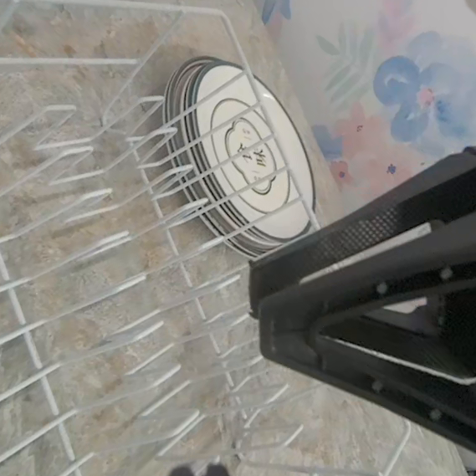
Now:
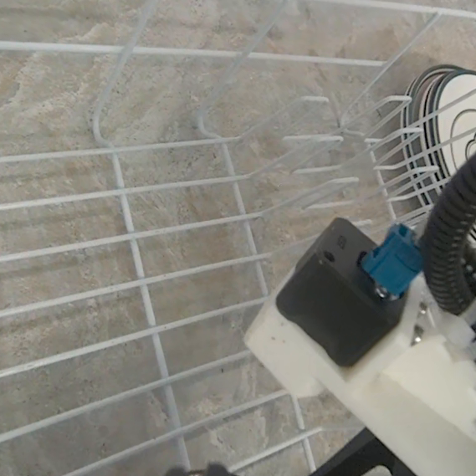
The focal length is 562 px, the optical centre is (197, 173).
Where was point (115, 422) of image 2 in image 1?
out of view
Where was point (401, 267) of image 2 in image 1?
moved
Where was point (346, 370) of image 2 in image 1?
moved
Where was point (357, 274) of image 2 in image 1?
moved
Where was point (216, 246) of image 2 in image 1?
out of view
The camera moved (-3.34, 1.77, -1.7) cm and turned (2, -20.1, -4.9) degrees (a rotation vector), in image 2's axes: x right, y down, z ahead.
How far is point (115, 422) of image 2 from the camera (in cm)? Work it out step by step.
Match in image 1: out of view, so can't triangulate
Estimated depth ≈ 30.4 cm
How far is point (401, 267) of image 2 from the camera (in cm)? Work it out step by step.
Match in image 1: it moved, so can't triangulate
Estimated depth ≈ 16.4 cm
